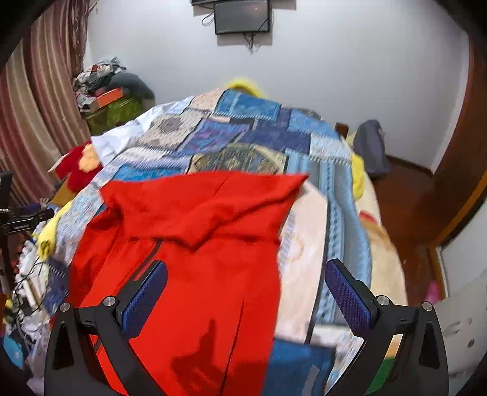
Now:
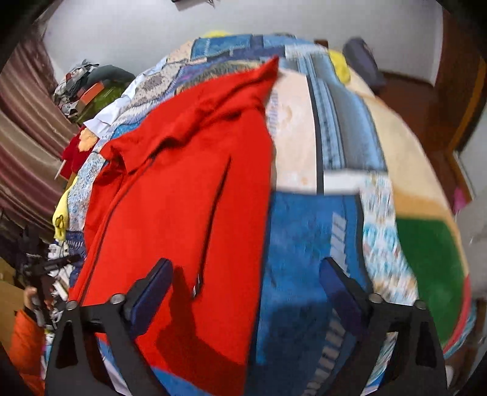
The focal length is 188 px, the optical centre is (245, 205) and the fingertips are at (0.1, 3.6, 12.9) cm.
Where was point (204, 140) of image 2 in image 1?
[215, 255]
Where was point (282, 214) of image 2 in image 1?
[276, 360]
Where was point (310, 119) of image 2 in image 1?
[318, 263]
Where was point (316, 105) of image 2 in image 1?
[327, 247]
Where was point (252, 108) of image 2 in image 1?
[270, 240]
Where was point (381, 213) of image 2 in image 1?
[347, 361]
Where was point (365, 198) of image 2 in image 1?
[339, 351]
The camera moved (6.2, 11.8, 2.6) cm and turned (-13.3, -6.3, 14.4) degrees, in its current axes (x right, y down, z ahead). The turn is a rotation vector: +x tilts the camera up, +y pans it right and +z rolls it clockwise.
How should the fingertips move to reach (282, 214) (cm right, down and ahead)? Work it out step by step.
In image 1: (276, 360)
Lens distortion: too large to triangulate
Depth: about 16.4 cm
Right of the camera = (x - centre x) * depth / focal length = (282 - 245) * 16.4 / 188 = 3.2 cm
Down from the camera = (y - centre y) * depth / focal length = (214 - 205) * 16.4 / 188 = 0.8 cm
From the fingertips = (right, down, depth) - fingertips = (3.2, 0.8, 16.4) - (0.1, 3.6, 12.9) = (3.1, -2.8, 3.5) cm
Between the fingers? no
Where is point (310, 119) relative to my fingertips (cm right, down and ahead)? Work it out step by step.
In image 1: (318, 263)
Lens distortion: too large to triangulate
Depth: about 23.5 cm
Right of the camera: about 9.2 cm
Down from the camera: about -12.2 cm
From the fingertips = (right, down, depth) - fingertips = (9.2, -12.2, 23.5) - (0.1, 3.6, 12.9) = (9.1, -15.8, 10.6) cm
Between the fingers? no
